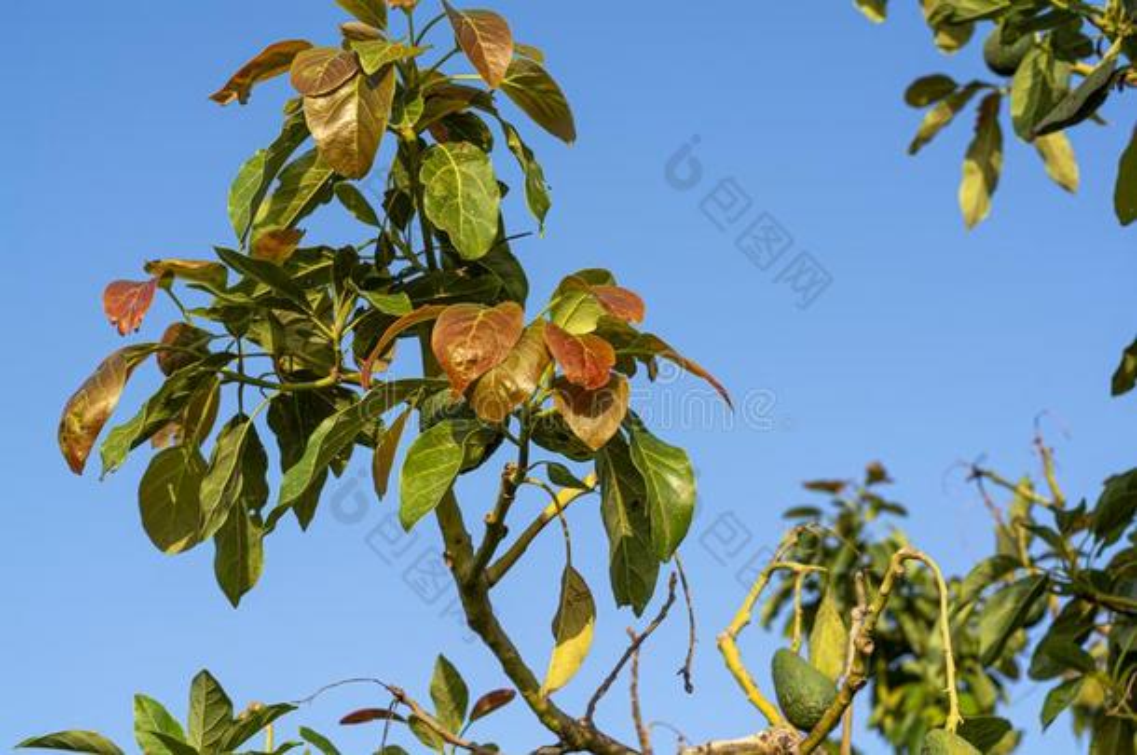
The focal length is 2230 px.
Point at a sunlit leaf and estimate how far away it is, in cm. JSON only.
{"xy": [664, 489], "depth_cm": 215.7}
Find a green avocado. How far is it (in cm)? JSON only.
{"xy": [800, 690], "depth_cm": 204.9}
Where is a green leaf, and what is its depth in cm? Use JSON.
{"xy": [627, 528], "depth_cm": 226.9}
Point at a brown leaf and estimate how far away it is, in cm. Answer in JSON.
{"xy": [95, 405], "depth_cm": 226.4}
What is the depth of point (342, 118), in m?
2.251
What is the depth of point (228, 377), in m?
2.363
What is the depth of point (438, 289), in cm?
234.6
